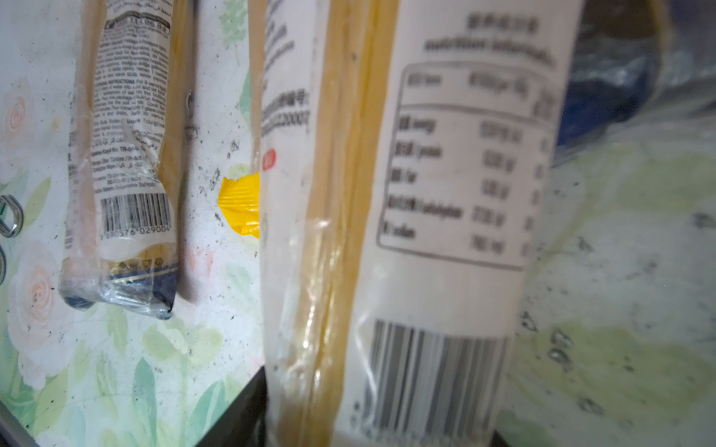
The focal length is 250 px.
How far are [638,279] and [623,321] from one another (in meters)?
0.01

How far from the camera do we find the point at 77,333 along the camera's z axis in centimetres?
18.6

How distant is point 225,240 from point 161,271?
0.121 feet

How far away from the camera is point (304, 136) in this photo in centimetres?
6.0

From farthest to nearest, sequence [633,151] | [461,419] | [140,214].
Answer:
1. [140,214]
2. [633,151]
3. [461,419]

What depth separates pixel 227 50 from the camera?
0.494ft

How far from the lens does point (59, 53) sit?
225 mm

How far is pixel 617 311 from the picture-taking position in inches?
3.18

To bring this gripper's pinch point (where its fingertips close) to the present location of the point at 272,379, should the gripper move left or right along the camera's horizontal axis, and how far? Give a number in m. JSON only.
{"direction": "left", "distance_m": 0.018}

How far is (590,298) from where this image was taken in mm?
83

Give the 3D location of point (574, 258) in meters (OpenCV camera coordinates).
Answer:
(0.076, 0.007, 0.086)

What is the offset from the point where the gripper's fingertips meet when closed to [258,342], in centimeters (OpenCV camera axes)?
(-4.6, 0.1, 3.4)

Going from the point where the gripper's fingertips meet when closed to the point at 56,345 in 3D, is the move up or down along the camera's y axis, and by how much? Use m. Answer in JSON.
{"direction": "down", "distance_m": 0.029}

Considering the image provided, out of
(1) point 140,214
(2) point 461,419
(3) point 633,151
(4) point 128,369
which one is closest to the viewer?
(2) point 461,419

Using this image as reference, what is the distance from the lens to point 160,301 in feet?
0.43

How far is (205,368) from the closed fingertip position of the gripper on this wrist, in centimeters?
9.4

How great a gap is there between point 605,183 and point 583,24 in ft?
0.16

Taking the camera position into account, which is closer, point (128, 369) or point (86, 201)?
point (86, 201)

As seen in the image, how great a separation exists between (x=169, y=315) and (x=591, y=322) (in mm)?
184

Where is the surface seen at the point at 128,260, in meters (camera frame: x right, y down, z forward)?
(-0.115, 0.011, 0.129)

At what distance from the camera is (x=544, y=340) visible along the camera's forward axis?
87 millimetres

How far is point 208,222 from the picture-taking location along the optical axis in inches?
5.76

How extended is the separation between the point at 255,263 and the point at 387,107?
0.353ft

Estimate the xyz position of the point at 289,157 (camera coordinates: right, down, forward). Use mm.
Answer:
(-15, -18, 62)

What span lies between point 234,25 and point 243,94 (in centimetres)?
4.3

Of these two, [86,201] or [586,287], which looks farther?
[86,201]

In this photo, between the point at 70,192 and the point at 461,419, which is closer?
the point at 461,419
